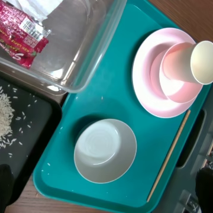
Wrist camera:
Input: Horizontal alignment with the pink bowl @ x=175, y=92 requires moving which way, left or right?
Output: right
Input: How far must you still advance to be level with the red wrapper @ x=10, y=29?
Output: about 0.202m
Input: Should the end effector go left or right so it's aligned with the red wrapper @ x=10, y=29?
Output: left
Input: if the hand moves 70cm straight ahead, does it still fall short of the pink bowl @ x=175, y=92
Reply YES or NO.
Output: NO
